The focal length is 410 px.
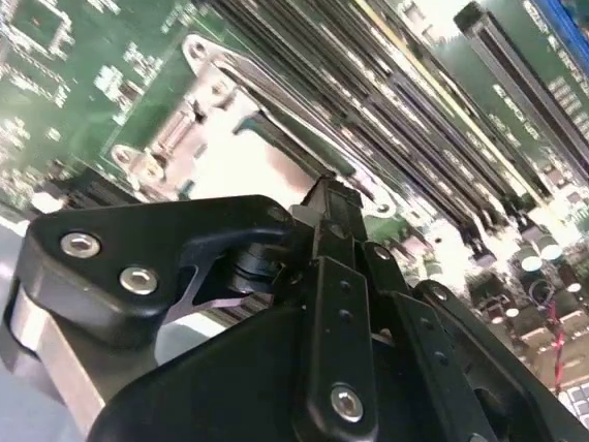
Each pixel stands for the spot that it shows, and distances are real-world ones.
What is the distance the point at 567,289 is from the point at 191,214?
176 millimetres

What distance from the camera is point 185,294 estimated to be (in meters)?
0.097

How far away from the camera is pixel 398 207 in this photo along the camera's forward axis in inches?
6.85

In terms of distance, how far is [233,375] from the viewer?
0.068 metres

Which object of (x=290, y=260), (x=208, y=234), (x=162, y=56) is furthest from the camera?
(x=162, y=56)

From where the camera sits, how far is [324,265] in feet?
0.320

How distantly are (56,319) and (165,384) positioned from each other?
0.025m

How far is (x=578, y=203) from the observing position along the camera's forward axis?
166 mm

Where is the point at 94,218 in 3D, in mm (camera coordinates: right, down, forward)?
(-39, -1, 81)

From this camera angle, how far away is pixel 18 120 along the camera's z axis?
164 mm

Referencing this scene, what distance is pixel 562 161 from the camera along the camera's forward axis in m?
0.155

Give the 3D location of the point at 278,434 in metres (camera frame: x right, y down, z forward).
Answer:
(-0.002, 0.033, 0.062)

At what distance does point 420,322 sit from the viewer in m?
0.093

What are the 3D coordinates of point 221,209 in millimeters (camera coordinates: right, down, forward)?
(-18, -3, 105)

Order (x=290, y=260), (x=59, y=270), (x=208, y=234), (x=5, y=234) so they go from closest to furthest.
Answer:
(x=59, y=270) < (x=208, y=234) < (x=290, y=260) < (x=5, y=234)

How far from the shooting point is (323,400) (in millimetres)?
63

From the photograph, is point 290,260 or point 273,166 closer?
point 290,260

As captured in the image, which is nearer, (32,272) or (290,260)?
(32,272)

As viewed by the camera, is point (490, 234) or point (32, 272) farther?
point (490, 234)

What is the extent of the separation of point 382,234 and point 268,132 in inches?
2.79

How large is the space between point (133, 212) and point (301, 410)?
5.4 centimetres

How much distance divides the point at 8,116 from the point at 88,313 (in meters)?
0.134

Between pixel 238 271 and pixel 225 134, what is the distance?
0.206 feet
